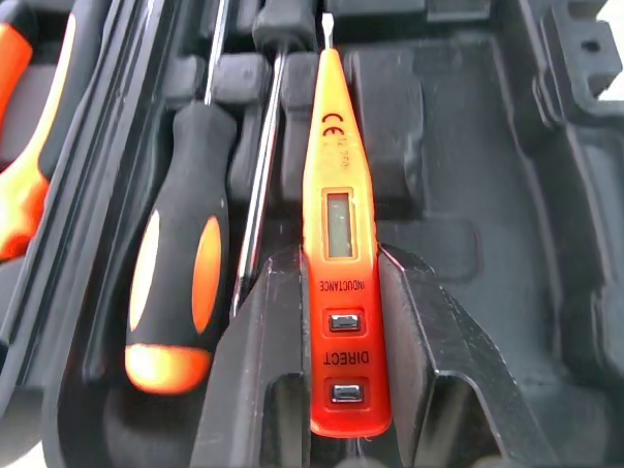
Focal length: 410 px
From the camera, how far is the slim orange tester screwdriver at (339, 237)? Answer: 9.0 cm
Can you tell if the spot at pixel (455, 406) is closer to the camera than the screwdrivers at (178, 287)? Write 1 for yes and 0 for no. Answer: 1
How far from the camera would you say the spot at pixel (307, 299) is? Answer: 7.3 cm
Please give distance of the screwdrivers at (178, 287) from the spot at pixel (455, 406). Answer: 7.4 cm
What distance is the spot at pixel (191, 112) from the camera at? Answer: 13.0 cm
